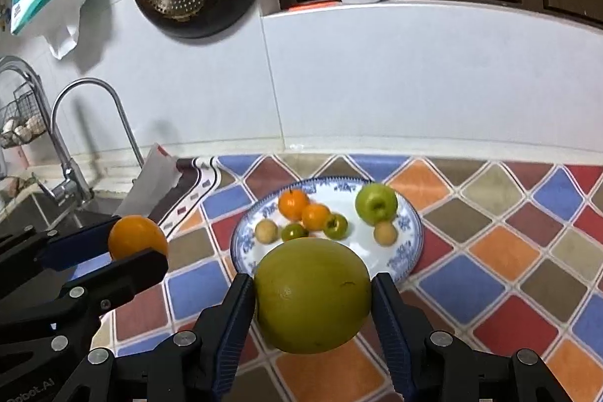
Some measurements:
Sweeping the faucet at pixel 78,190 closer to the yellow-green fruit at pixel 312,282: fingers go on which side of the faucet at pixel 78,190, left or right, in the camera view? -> left
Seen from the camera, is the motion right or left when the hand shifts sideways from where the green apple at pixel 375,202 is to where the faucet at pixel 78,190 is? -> left
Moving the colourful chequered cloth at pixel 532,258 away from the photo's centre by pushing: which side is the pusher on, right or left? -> left
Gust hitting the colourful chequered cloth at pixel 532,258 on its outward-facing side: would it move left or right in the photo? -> left
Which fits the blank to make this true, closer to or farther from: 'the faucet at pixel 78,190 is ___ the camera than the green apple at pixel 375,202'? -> farther from
